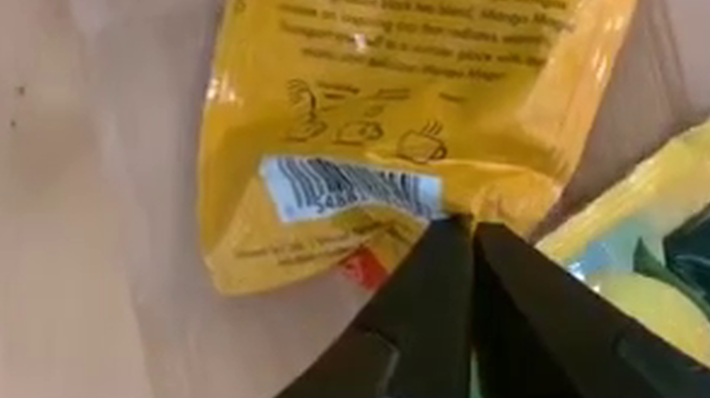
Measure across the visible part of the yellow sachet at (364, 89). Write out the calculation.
Actual span ~ 6.0 cm
Edge pixels: (213, 67), (591, 124)
Span in the image = sqrt((591 - 213)**2 + (124 - 67)**2) = 382 px
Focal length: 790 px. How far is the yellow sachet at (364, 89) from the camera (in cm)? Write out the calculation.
Depth = focal length * actual span / span in the image = 790 * 6.0 / 382 = 12.4 cm
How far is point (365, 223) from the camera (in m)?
0.12
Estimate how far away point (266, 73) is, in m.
0.13
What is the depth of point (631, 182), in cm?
12.1
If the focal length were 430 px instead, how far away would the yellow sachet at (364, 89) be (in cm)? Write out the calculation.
Depth = focal length * actual span / span in the image = 430 * 6.0 / 382 = 6.8 cm
